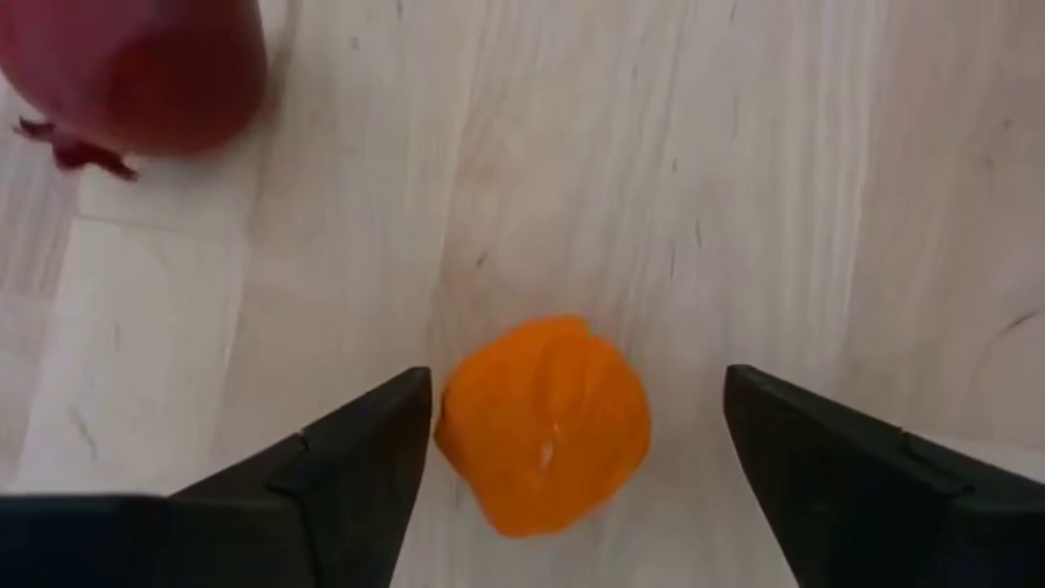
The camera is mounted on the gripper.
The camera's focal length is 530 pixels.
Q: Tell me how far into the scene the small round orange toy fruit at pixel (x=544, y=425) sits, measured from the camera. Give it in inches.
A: ~3.7 in
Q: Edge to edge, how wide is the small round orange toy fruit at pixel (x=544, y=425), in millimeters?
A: ~37 mm
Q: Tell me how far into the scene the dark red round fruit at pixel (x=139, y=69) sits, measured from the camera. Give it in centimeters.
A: ~9.6 cm
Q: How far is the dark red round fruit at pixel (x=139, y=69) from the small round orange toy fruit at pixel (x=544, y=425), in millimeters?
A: ~99 mm
